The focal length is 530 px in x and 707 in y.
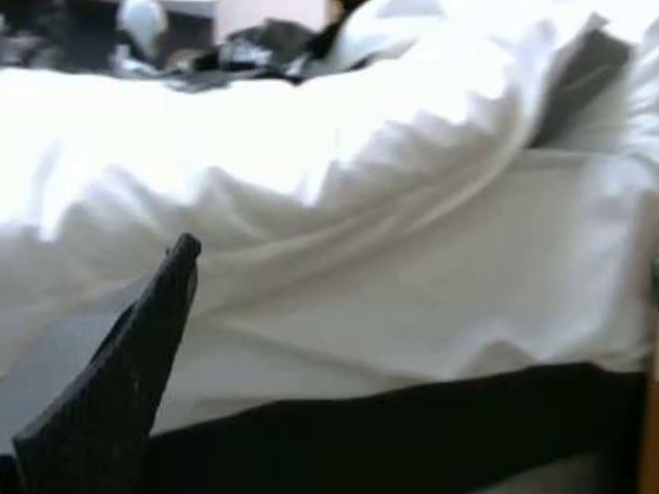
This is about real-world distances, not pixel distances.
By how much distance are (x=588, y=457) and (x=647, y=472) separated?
8.4 cm

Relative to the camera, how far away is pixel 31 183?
35.9 cm

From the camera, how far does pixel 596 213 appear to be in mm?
643

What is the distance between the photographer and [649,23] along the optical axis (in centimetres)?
77.0

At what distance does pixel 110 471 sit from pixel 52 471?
1.5cm

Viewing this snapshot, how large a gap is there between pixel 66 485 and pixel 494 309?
55.1cm

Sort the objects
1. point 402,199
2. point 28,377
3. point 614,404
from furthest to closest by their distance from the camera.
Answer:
point 614,404 > point 402,199 > point 28,377

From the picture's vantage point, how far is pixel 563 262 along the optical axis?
0.624 metres

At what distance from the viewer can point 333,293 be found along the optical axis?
19.41 inches

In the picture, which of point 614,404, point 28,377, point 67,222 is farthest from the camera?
point 614,404

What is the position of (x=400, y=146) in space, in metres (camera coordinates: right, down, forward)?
(0.068, -0.069, 0.492)

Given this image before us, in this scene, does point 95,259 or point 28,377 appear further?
point 95,259

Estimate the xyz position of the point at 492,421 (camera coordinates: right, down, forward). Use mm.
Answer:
(198, 159, 617)

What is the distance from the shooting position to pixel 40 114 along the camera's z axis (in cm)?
37.6

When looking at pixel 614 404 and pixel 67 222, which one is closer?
pixel 67 222

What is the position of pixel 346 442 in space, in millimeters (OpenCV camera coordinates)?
(18, 148, 531)

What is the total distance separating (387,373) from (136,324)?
17.51 inches

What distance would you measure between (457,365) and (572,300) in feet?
0.593

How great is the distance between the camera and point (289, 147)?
0.447 meters

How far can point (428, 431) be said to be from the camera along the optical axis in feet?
1.890

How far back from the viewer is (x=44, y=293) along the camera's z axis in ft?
1.210

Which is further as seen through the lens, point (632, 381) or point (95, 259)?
point (632, 381)

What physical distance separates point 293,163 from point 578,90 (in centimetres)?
49.8
